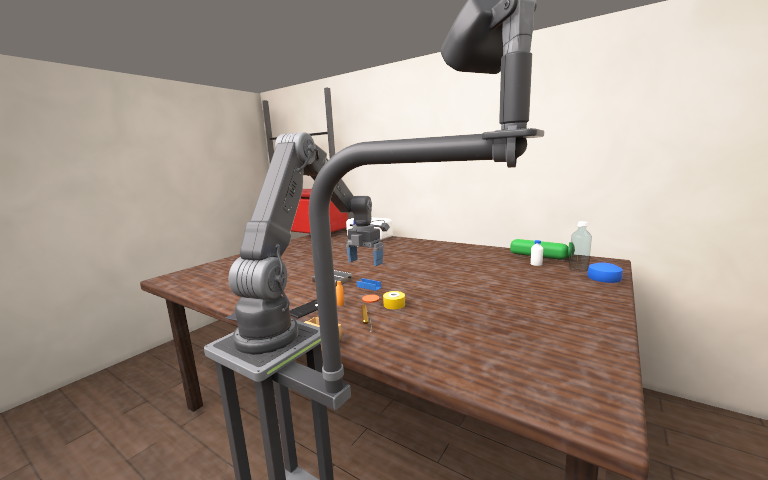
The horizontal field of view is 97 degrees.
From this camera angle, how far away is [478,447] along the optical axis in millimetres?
1541

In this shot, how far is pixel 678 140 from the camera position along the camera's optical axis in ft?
5.184

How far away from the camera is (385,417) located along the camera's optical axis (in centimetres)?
174.6

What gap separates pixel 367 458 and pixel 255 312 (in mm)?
1178

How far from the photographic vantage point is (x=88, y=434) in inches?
67.84

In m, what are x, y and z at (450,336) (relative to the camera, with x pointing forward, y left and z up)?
(1.035, -0.201, -0.291)

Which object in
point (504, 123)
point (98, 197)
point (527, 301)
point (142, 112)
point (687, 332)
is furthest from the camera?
point (142, 112)

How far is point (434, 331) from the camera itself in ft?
3.508

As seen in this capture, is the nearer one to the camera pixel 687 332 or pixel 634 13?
pixel 634 13

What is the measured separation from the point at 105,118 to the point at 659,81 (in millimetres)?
3090

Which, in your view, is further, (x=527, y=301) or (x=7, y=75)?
(x=7, y=75)

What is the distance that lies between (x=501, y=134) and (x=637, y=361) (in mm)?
832

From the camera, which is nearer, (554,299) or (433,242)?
(554,299)

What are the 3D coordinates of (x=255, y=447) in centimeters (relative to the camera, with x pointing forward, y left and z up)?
(159.7, 59.9, -96.7)

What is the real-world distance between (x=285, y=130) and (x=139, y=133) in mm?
1056

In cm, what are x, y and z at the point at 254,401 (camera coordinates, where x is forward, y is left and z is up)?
(190.8, 72.1, -89.9)

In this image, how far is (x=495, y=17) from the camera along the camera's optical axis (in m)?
0.384

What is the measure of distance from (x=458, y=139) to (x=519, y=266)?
1369 millimetres

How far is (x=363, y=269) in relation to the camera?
1706 millimetres

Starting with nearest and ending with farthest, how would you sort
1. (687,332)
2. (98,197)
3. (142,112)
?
(687,332)
(98,197)
(142,112)

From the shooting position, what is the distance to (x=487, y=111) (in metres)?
2.017

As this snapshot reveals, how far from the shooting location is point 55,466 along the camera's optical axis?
5.064 feet

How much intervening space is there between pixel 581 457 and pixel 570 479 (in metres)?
0.147
